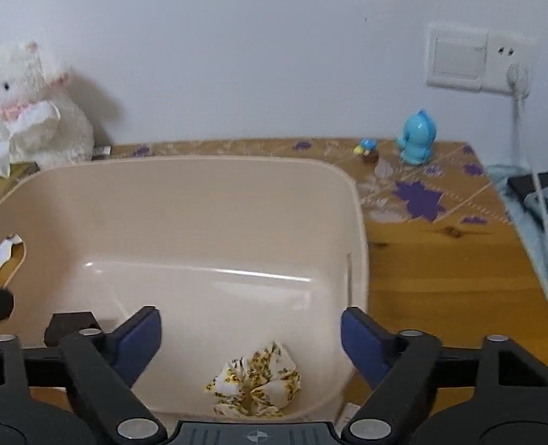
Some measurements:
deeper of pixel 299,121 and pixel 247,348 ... Pixel 299,121.
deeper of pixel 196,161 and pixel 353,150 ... Pixel 353,150.
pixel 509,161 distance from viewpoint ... 56 cm.
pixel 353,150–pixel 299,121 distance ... 9 cm.
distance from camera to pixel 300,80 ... 53 cm.
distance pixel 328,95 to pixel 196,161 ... 30 cm.
